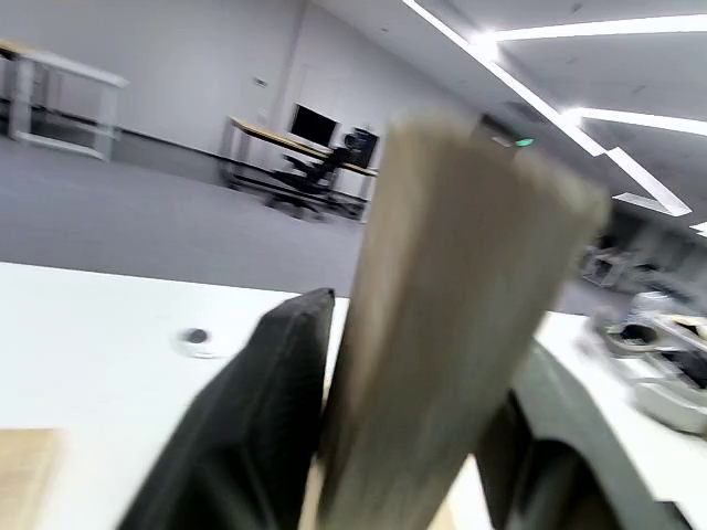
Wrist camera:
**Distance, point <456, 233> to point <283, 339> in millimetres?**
roughly 36mm

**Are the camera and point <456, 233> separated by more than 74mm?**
no

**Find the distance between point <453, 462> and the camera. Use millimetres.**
Somewhere near 65mm.

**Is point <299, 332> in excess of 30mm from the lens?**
yes

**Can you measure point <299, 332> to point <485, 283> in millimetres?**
Estimated: 35mm.

